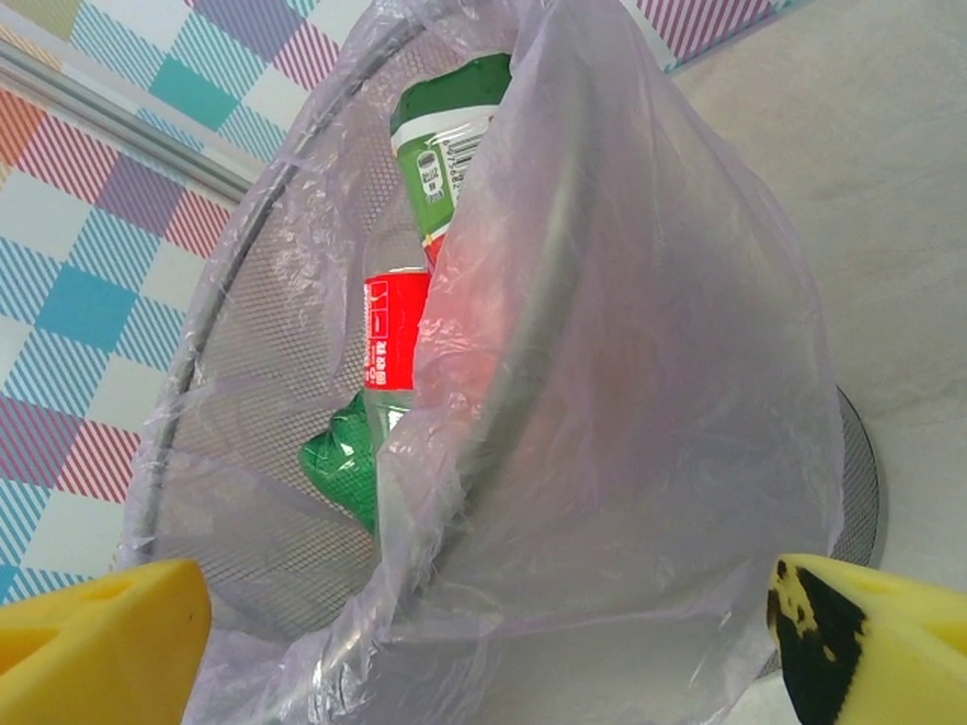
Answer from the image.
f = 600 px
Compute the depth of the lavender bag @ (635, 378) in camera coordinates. 11.6 cm.
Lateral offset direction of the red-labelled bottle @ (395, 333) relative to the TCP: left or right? Left.
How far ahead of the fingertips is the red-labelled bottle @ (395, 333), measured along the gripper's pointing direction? 14.3 cm.
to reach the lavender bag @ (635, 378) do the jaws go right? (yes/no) Yes.
